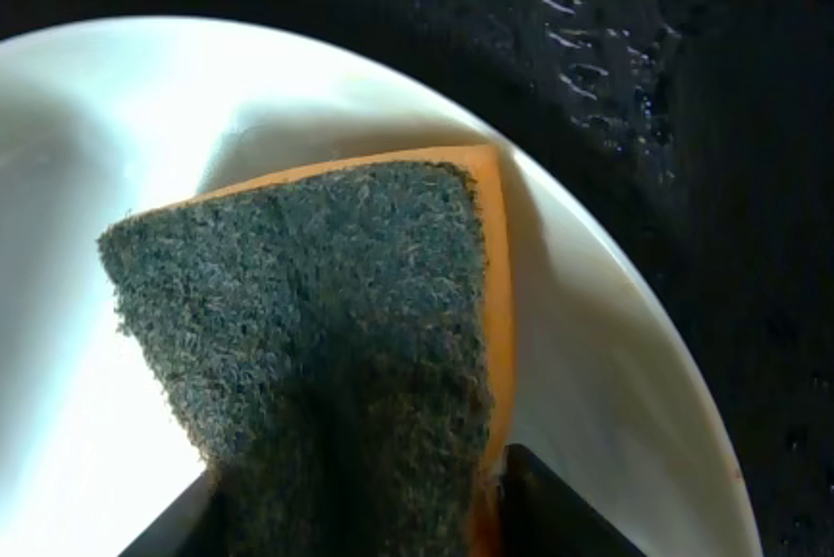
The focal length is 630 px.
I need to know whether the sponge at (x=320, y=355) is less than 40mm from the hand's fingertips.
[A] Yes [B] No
[A]
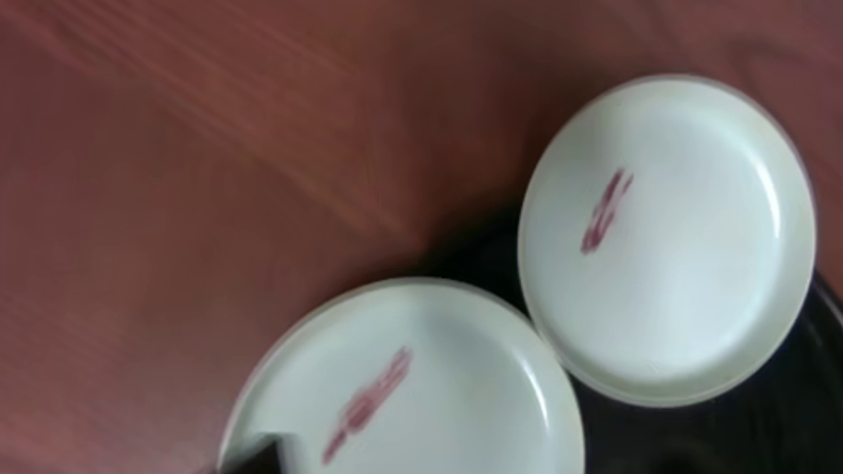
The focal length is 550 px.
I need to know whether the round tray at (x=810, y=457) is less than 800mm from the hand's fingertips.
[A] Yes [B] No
[A]
